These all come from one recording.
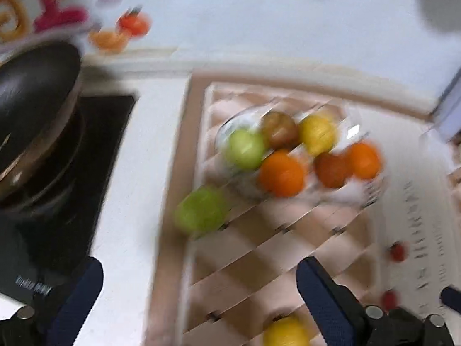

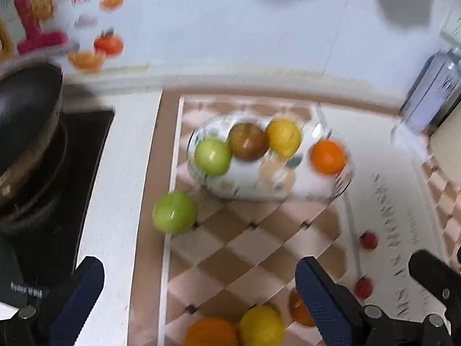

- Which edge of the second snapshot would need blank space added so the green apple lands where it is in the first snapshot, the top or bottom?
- Bottom.
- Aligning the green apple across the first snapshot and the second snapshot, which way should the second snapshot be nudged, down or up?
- Up.
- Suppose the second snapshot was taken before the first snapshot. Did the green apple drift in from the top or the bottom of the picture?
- The bottom.
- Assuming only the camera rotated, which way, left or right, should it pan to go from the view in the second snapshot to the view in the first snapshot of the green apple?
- Left.
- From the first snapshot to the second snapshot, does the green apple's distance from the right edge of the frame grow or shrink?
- Grow.
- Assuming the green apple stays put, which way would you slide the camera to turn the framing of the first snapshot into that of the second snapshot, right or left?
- Right.
